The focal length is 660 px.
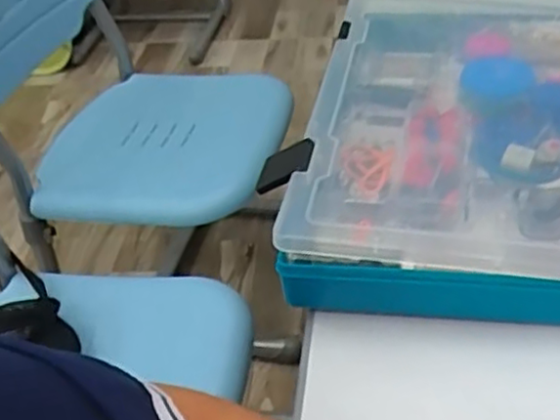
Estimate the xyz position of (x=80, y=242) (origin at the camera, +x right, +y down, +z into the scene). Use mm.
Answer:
(-417, 70, 1455)

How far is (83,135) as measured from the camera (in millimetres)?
1131

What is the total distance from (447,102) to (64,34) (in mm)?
747

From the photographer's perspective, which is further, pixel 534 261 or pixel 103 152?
pixel 103 152

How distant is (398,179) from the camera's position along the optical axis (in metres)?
0.445

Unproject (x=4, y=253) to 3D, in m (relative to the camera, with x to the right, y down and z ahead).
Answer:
(-0.347, 0.056, 0.888)

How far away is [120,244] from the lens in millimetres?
1443

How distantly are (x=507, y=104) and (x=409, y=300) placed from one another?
0.198m

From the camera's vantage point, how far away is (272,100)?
1159mm

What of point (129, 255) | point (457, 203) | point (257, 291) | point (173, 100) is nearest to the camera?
point (457, 203)

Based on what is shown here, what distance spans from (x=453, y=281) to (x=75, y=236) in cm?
119.5

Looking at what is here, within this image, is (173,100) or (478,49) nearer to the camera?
(478,49)

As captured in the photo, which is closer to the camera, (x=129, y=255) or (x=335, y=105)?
(x=335, y=105)

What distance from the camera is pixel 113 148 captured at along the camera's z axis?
112.2 cm

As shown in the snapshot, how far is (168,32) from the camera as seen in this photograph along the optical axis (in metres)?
2.070

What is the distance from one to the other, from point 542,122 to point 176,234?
104.5cm

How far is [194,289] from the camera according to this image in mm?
862

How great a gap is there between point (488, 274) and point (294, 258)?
4.52 inches

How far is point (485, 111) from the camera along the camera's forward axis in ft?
1.639

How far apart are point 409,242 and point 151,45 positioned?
174.2cm

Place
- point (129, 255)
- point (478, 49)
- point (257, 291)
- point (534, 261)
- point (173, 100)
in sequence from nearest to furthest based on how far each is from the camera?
point (534, 261) < point (478, 49) < point (173, 100) < point (257, 291) < point (129, 255)

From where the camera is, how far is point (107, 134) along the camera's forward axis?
3.706 feet

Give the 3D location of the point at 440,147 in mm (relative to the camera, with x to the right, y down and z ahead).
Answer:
(116, -46, 468)
